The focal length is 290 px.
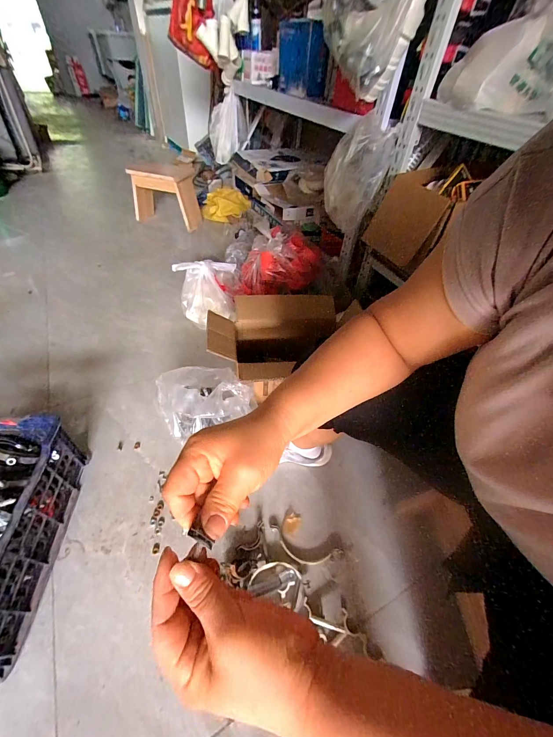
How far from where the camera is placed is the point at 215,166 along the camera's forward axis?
7.531 ft

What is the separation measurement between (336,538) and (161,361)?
745 millimetres

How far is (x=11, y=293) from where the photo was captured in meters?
1.170

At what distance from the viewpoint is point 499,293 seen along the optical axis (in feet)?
0.685

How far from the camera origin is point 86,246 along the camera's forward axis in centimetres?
160.3

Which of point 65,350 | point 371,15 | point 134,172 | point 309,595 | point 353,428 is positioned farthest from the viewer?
point 134,172

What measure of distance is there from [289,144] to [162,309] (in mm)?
1732

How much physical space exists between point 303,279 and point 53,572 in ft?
3.592

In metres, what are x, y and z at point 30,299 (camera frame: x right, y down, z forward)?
(-1.008, -0.283, 1.191)

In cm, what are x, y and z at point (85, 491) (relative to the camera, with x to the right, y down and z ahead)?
(-46.1, 29.6, 69.6)

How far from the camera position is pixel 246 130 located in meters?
1.838

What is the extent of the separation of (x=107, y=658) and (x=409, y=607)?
0.570 meters

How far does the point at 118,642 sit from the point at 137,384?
2.007 feet

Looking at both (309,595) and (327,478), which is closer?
(309,595)

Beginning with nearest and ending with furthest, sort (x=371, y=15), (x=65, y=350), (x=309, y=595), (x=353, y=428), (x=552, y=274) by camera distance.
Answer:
(x=552, y=274) → (x=353, y=428) → (x=309, y=595) → (x=371, y=15) → (x=65, y=350)

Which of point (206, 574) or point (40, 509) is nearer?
point (206, 574)

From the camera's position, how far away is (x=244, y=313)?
0.878 metres

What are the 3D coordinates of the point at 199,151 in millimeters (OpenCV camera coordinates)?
(-620, -1735, 2364)

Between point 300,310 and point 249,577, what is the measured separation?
27.69 inches

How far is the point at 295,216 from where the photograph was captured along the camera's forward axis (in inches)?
56.78

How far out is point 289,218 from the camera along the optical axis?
144.7 centimetres

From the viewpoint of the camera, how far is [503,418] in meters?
0.219

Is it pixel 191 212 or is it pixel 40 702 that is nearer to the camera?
pixel 40 702
